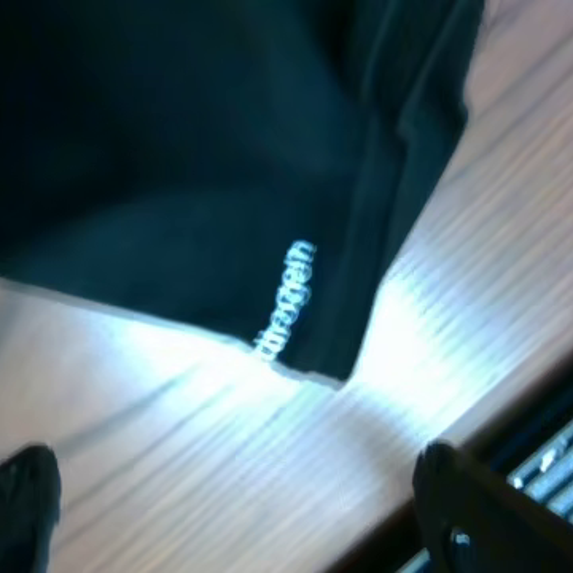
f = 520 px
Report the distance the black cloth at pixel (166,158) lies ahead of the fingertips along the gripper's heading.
I'd say 7.8 cm.
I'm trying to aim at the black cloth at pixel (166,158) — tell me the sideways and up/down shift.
Move 2.0 cm to the left and 4.0 cm up to align with the black cloth at pixel (166,158).
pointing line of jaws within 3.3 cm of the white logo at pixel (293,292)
Yes.
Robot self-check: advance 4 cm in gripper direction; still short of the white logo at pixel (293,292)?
Yes.
